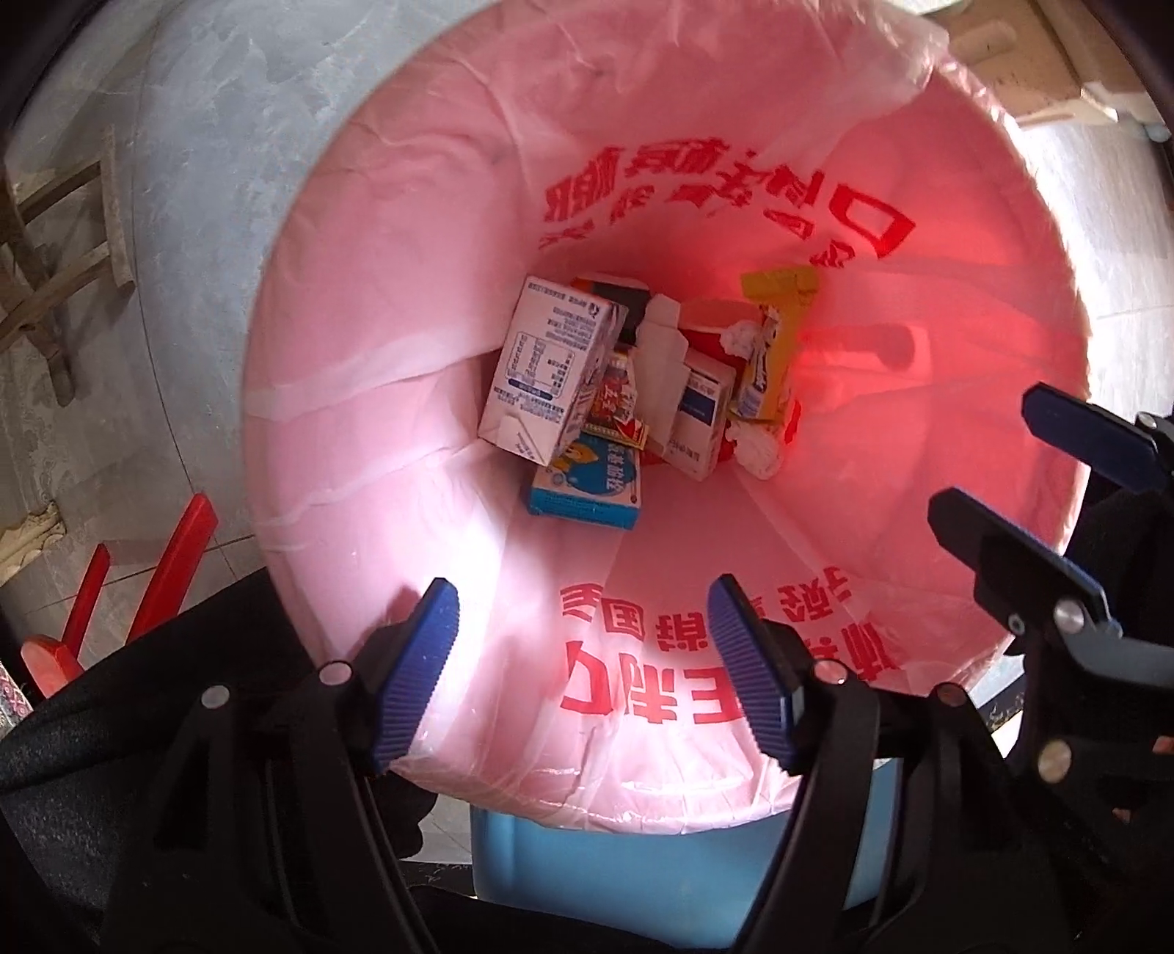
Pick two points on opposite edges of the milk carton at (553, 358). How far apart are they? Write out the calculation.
Actual span ≈ 8.3 cm
Edge pixels: (520, 456), (577, 289)
Span in the image = √((577 − 520)² + (456 − 289)²) = 176 px
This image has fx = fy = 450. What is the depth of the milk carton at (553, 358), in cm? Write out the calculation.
Distance from the camera = focal length × actual span ÷ span in the image = 450 × 8.3 ÷ 176 = 21.2 cm
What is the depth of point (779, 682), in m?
0.07
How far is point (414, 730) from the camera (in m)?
0.08
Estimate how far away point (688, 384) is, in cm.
26.4
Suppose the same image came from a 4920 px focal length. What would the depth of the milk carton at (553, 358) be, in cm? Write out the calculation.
Distance from the camera = focal length × actual span ÷ span in the image = 4920 × 8.3 ÷ 176 = 232.0 cm
